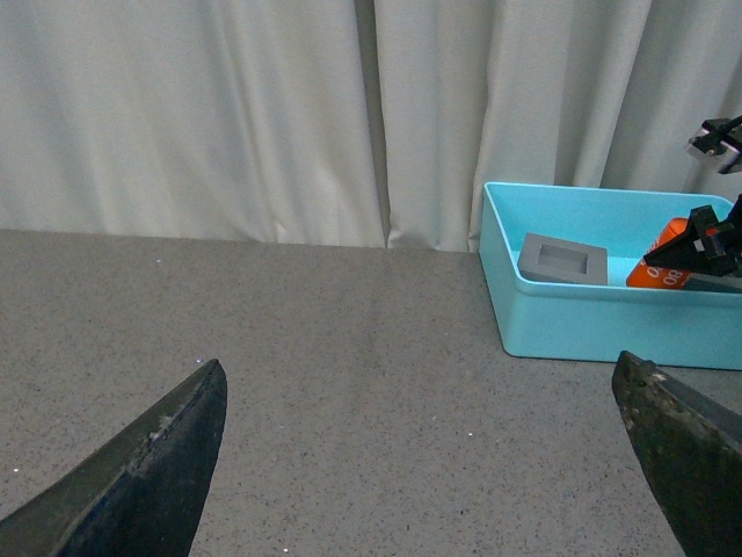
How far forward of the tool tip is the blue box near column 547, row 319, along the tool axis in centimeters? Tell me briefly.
About 29.6 centimeters.
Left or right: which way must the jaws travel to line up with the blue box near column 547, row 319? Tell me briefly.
Easy: right.
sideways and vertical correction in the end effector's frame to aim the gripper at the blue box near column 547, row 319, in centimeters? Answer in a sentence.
It's 16.4 centimeters to the right and 18.8 centimeters down.
